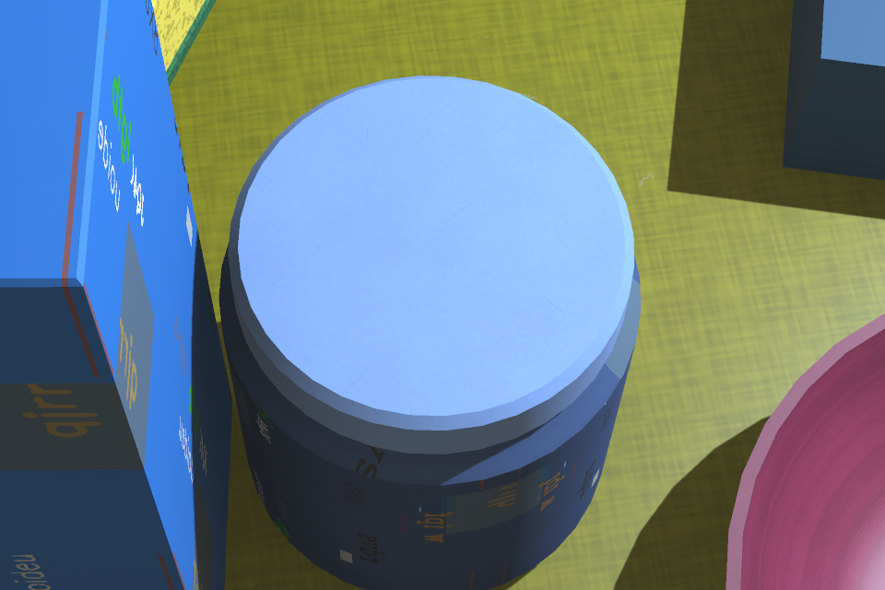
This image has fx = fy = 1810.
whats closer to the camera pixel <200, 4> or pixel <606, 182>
Pixel <606, 182>.
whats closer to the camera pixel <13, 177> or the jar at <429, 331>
Pixel <13, 177>.
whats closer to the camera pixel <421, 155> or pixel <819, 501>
Pixel <421, 155>.
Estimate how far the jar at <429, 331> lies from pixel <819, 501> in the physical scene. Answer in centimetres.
Approx. 11.8cm.
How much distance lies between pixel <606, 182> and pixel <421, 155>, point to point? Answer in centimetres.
Approx. 3.6cm.
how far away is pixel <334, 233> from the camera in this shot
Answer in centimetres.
Approx. 34.0cm.
